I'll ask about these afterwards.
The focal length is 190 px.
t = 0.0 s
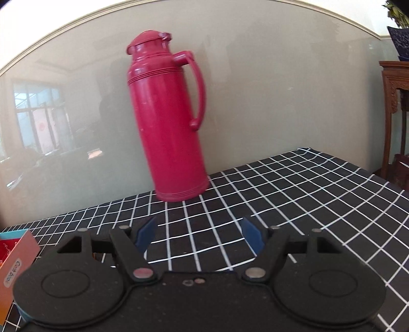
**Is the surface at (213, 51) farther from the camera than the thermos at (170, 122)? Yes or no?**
yes

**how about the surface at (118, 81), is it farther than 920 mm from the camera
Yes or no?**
no

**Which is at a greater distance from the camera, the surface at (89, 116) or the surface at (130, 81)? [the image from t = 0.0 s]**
the surface at (89, 116)

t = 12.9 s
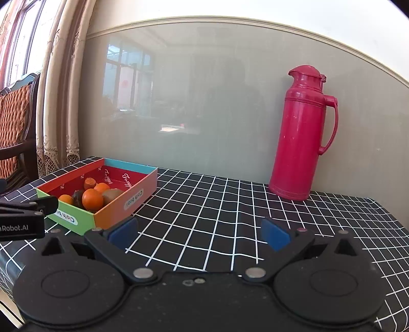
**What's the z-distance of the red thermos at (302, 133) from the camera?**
approx. 449 mm

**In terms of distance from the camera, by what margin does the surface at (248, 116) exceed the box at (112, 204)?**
approx. 299 mm

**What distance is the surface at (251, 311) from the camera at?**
approx. 40 mm

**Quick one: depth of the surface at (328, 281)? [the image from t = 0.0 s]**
approx. 45 mm

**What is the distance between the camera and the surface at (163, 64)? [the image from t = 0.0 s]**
approx. 325 mm

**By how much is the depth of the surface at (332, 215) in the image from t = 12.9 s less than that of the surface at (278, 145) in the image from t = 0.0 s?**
140 mm

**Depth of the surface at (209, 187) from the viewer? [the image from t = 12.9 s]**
approx. 521 mm

